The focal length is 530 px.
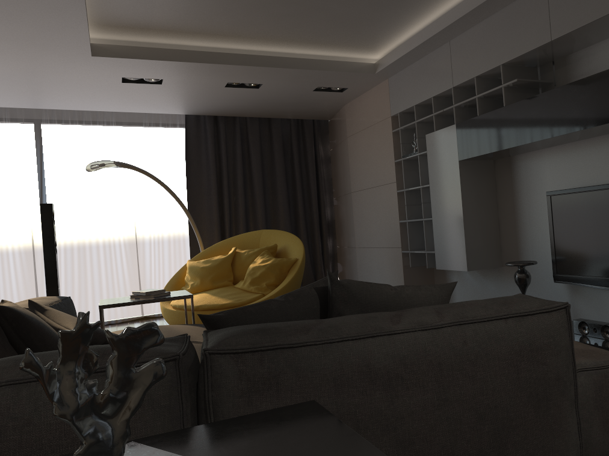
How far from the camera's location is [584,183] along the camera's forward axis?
365 centimetres

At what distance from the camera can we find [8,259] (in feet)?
20.9

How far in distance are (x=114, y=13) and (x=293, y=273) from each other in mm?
2532

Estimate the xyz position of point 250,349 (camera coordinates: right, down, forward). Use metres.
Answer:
(-0.13, 0.30, 1.32)

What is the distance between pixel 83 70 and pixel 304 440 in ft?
15.3

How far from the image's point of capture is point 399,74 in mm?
5291

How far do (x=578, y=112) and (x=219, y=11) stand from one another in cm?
273

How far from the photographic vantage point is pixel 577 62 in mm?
3633

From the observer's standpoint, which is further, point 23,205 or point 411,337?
point 23,205

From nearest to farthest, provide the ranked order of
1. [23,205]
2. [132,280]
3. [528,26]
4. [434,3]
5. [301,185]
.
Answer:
[528,26], [434,3], [23,205], [132,280], [301,185]

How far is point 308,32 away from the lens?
465 centimetres

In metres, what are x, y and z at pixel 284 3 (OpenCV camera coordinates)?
(-0.14, -1.71, 4.05)

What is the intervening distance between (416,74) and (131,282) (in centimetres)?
429

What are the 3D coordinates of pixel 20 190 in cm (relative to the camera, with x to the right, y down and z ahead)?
(-321, -43, 643)

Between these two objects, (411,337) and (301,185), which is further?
(301,185)

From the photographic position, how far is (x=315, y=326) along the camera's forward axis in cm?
143

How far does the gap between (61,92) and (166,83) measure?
1048mm

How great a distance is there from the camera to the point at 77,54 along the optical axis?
14.6ft

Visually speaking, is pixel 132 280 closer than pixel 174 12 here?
No

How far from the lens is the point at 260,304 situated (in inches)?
65.7

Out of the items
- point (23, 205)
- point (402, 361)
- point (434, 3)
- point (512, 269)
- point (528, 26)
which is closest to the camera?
point (402, 361)

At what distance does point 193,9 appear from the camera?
4.10 m

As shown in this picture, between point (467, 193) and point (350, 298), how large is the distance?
10.2 feet
